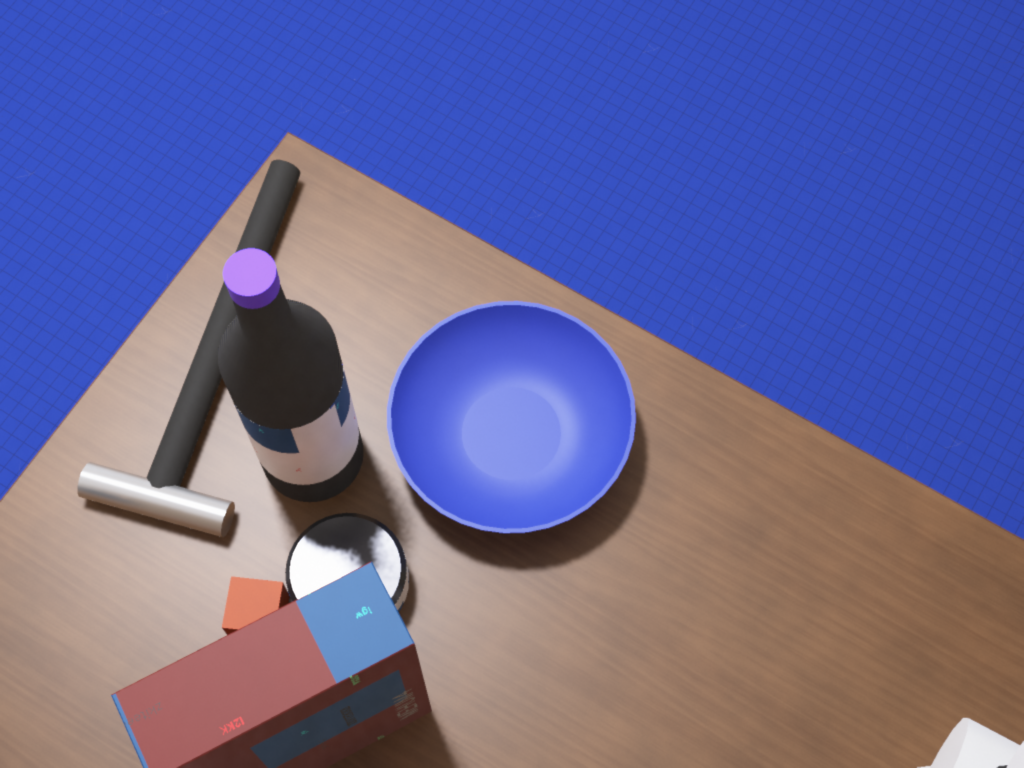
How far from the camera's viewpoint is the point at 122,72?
2.385 meters

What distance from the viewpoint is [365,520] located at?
1.124 meters

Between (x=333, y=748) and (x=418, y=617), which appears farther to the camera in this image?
(x=418, y=617)

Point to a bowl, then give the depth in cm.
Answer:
(511, 417), 118.7 cm

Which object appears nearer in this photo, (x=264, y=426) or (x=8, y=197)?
(x=264, y=426)

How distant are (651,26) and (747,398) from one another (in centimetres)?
133.7

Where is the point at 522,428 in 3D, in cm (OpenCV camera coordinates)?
(0.8, 3.3, 118.4)

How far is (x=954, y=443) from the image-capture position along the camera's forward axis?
2.156 meters

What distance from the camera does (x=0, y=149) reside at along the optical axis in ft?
7.661

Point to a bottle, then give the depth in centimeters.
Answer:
(288,384), 98.2 centimeters

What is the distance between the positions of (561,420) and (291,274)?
24.2 centimetres

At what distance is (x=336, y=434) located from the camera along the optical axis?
107.6 cm

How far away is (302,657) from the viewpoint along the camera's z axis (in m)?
0.917

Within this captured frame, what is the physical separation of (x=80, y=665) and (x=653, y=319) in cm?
124.9

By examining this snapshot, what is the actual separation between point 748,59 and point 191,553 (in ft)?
4.923

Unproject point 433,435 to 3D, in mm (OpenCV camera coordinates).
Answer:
(-58, 38, 1176)

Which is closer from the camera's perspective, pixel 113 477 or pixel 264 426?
pixel 264 426

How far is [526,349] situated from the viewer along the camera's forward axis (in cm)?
119.7

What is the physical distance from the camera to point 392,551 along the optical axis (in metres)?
1.116
